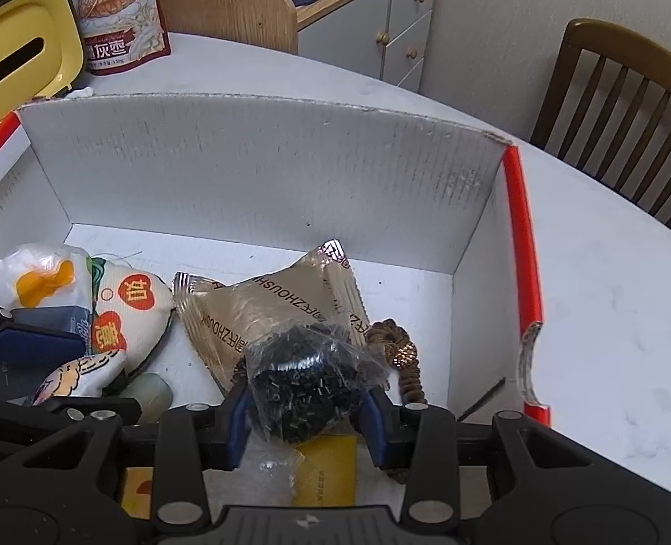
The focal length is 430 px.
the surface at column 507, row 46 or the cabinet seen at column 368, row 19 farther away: The surface at column 507, row 46
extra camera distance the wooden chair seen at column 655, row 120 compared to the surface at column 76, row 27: 14 inches
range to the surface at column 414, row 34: 32 inches
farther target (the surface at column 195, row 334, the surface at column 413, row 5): The surface at column 413, row 5
